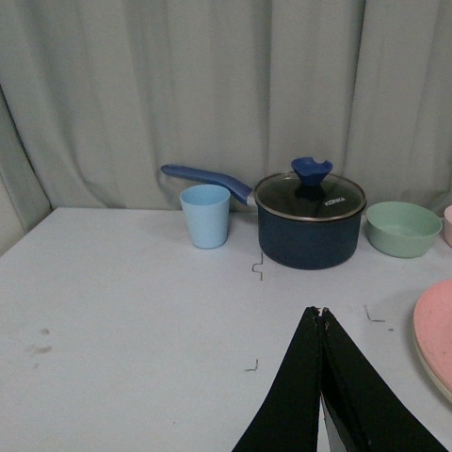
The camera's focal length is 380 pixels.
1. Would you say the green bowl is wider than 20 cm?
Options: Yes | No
No
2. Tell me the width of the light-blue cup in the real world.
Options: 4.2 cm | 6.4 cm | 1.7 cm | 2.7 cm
6.4 cm
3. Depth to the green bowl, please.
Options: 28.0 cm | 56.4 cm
56.4 cm
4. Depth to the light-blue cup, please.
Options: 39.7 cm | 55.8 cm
55.8 cm
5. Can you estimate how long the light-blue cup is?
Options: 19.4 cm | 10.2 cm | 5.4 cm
10.2 cm
